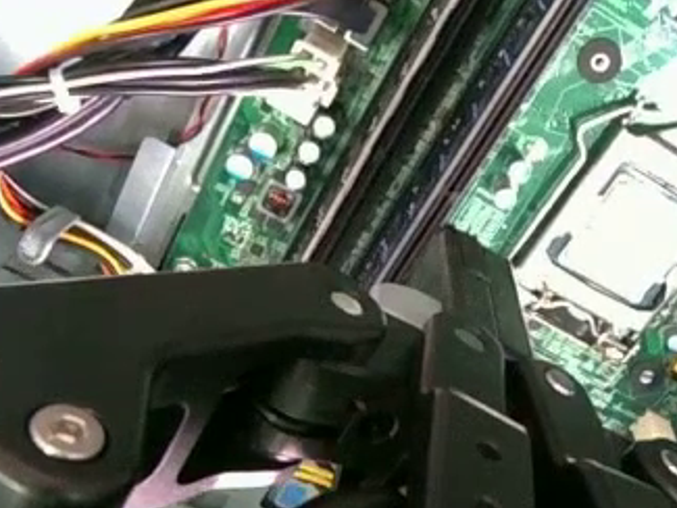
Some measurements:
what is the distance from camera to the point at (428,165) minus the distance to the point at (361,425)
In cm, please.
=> 12.5 cm.
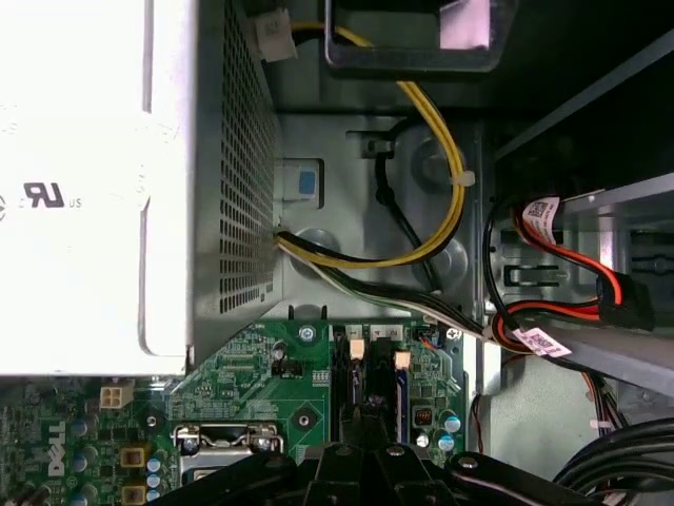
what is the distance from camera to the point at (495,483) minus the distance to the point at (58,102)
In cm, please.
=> 2.3 cm.
